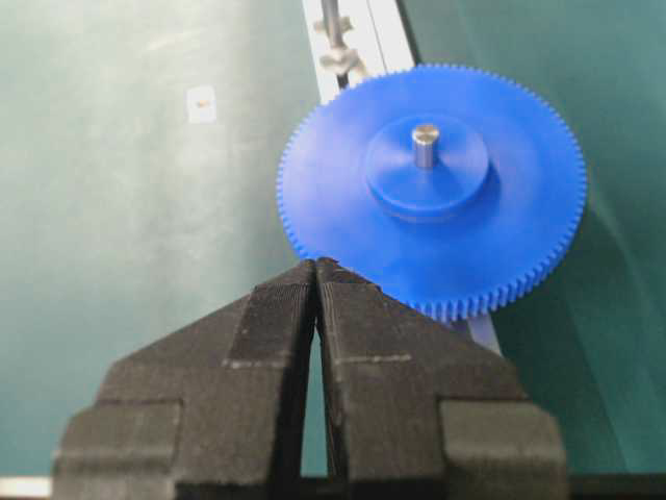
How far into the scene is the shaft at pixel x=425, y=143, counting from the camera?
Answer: I'd estimate 29.5 centimeters.
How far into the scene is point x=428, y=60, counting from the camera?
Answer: I'd estimate 43.2 centimeters.
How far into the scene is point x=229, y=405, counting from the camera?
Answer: I'd estimate 7.9 centimeters.
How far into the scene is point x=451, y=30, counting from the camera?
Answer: I'd estimate 44.4 centimeters.
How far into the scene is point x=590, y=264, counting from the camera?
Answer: I'd estimate 34.5 centimeters.
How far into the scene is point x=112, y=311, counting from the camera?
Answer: I'd estimate 36.8 centimeters.
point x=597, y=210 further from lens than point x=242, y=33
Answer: no
